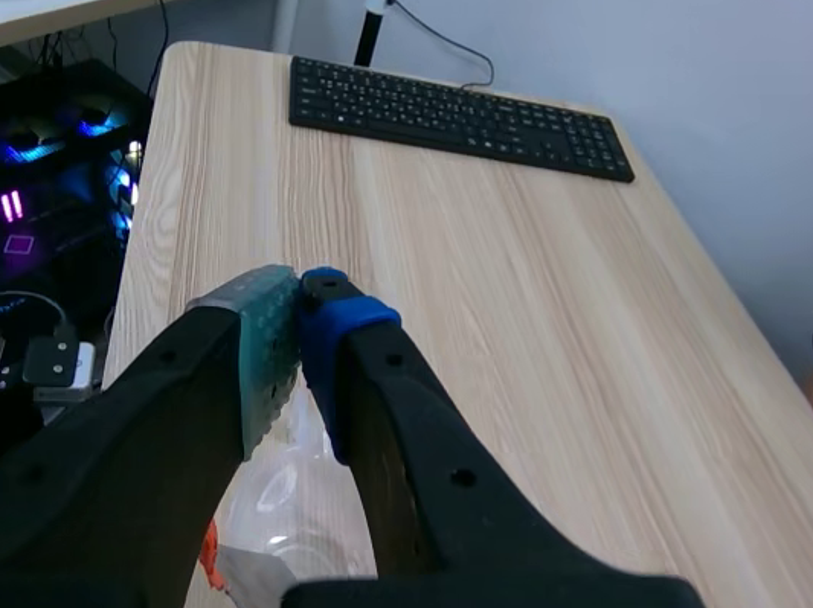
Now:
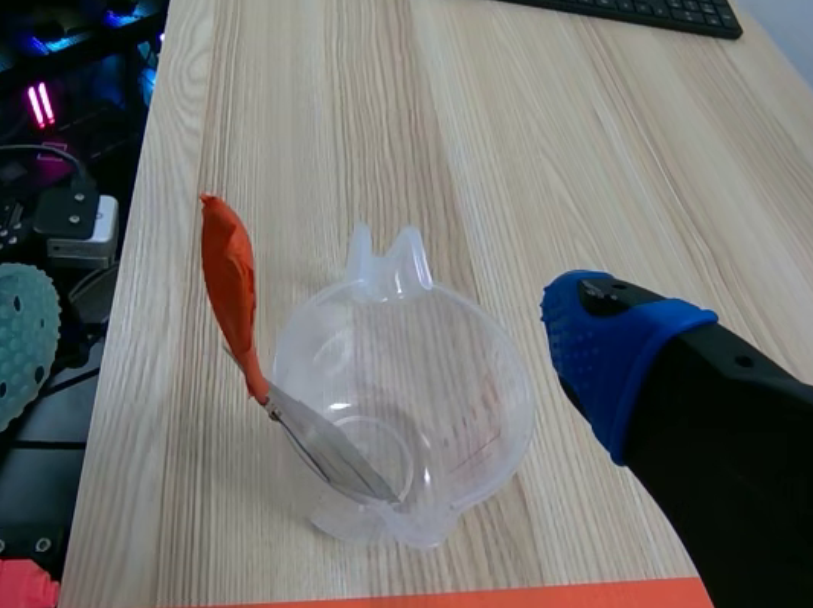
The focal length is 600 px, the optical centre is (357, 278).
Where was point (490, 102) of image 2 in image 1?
[418, 248]
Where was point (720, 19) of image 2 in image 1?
[616, 165]
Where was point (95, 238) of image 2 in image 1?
[75, 385]
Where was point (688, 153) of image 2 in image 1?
[584, 292]
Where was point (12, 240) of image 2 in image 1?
[1, 384]
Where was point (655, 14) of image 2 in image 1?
[562, 161]
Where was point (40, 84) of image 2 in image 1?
[13, 191]
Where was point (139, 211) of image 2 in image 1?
[115, 359]
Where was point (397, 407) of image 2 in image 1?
[328, 536]
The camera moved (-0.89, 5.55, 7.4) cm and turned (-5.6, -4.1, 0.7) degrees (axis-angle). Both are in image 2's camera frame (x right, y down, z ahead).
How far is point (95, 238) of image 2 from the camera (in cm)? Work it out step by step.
Same point in image 1: (75, 385)
Lens distortion: small
Without the rotation = (75, 385) rotated by (5.6, 4.1, -0.7) degrees = (130, 326)
Shift in y = 326 − 238 = 88 px
Pixels from centre = 326 − 278 = 48 px
Depth = (focal length × move down − pixels from centre × move ahead) ÷ shift = (600 × 5.55 − 48 × 7.4) ÷ 88 = (3330 − 355.2) ÷ 88 = 2974.8 ÷ 88 = 33.8 cm
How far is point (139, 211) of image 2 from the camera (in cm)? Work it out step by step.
Same point in image 1: (115, 359)
Lens distortion: small
Without the rotation = (115, 359) rotated by (5.6, 4.1, -0.7) degrees = (166, 301)
Shift in y = 301 − 211 = 90 px
Pixels from centre = 301 − 278 = 23 px
Depth = (focal length × move down − pixels from centre × move ahead) ÷ shift = (600 × 5.55 − 23 × 7.4) ÷ 90 = (3330 − 170.2) ÷ 90 = 3159.8 ÷ 90 = 35.1 cm
